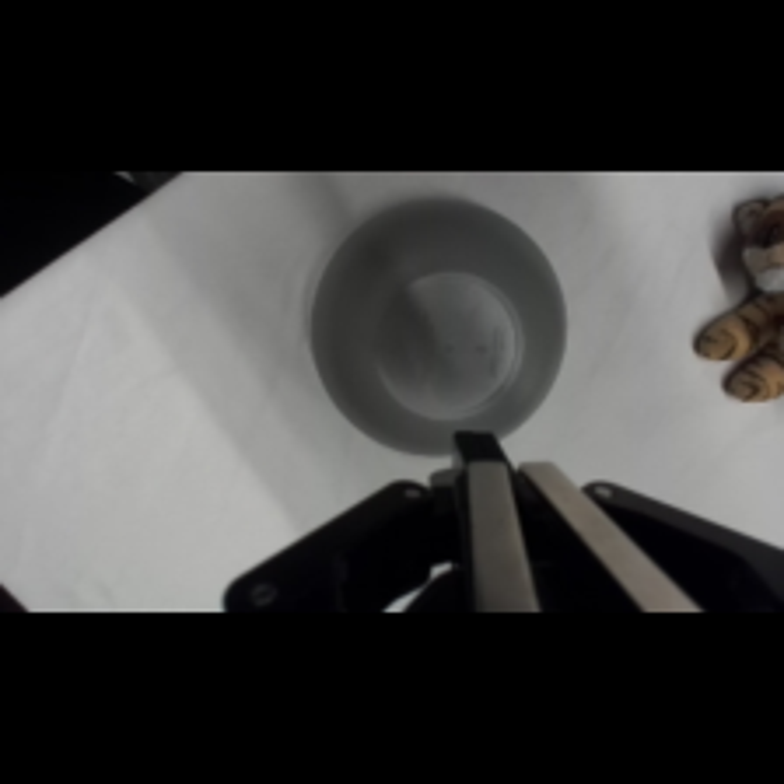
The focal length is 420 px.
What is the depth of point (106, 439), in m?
0.313
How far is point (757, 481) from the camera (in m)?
0.334
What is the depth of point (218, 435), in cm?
31.4
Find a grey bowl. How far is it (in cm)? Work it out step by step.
Location: (435, 320)
Endpoints: (316, 363), (559, 287)
Apparent size = √((559 - 316)² + (363 - 287)²) = 255 px
True size ≈ 15.8 cm
Distance from the camera = focal length · true size / apparent size = 420 · 15.8 / 255 = 26.0 cm
